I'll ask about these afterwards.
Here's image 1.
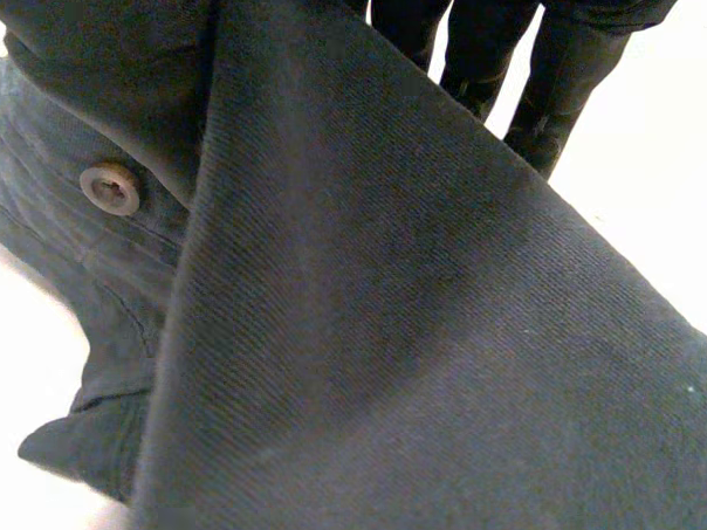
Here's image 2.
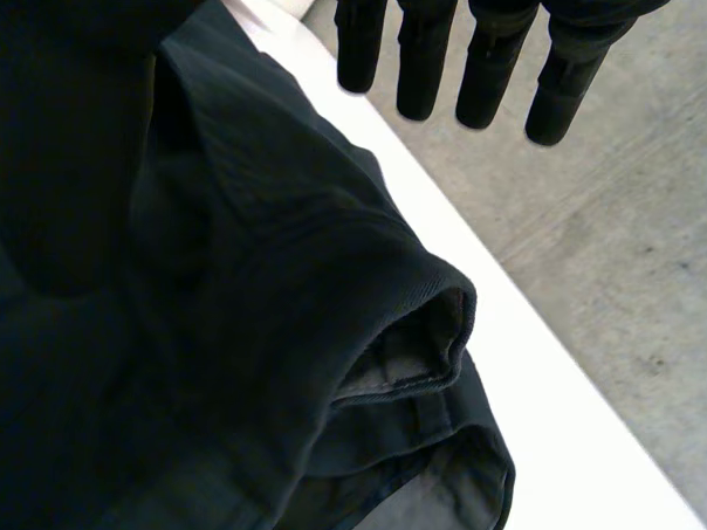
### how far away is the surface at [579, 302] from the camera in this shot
601 millimeters.

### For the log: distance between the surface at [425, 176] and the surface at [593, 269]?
The distance is about 260 millimeters.

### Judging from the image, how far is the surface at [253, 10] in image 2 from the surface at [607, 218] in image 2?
564 millimeters

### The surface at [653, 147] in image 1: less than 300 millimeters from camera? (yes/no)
No.

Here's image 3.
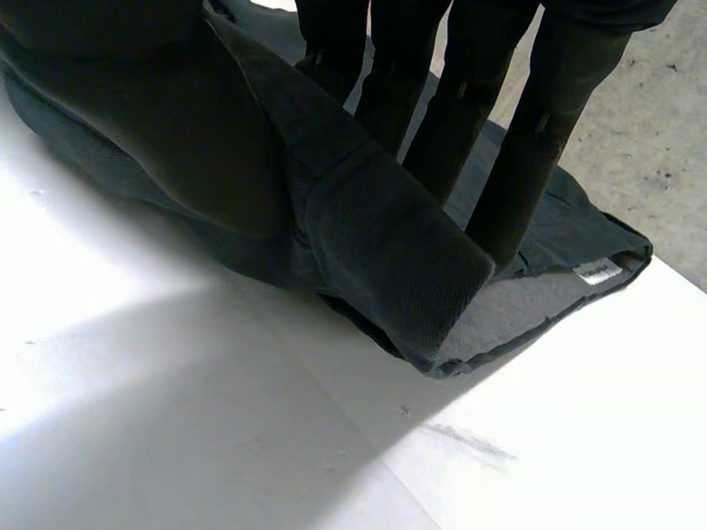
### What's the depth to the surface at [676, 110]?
It's 515 millimeters away.

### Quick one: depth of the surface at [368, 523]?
The camera is 128 millimeters from the surface at [368, 523].

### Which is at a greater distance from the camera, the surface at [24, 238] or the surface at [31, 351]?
The surface at [24, 238], by depth.

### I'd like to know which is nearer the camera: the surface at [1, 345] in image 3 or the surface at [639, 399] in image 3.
The surface at [1, 345] in image 3 is closest.

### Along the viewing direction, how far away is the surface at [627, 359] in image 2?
About 572 millimeters.

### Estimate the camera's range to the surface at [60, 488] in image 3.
Close to 102 millimeters.

